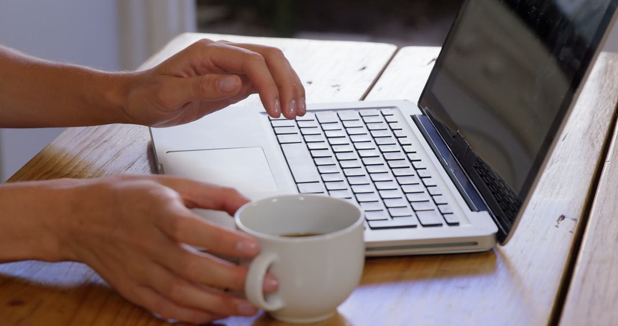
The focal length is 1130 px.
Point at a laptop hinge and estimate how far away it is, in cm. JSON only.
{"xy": [449, 163], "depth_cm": 88.9}
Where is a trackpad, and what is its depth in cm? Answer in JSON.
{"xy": [225, 168], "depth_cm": 87.8}
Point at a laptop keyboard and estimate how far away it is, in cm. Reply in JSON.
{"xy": [363, 165], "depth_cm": 87.9}
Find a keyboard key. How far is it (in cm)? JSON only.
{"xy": [393, 223], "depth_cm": 78.2}
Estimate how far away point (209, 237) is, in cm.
66.8
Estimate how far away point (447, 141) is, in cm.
92.5
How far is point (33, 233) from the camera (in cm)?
74.8
